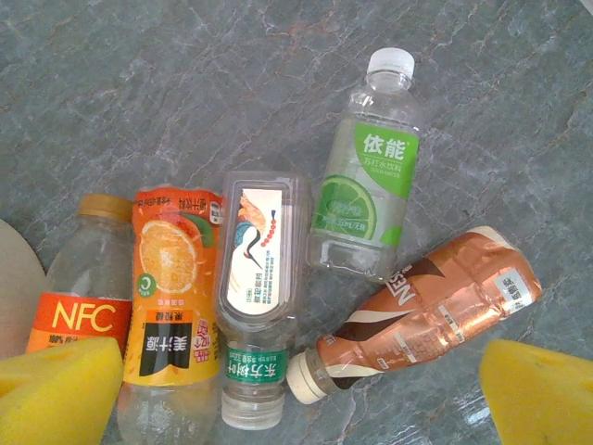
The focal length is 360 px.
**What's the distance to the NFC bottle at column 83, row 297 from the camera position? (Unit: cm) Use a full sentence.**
Looking through the camera, the NFC bottle at column 83, row 297 is about 23.6 cm away.

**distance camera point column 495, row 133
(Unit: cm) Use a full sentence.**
The camera sees point column 495, row 133 at a depth of 27.9 cm.

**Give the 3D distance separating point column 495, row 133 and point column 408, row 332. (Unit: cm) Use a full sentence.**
The 3D distance between point column 495, row 133 and point column 408, row 332 comes to 17.3 cm.

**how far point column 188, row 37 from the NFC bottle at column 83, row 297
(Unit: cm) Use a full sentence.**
Going straight from point column 188, row 37 to the NFC bottle at column 83, row 297 covers 23.0 cm.

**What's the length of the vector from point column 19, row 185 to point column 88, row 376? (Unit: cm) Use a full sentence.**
Point column 19, row 185 and point column 88, row 376 sit about 31.0 cm from each other.

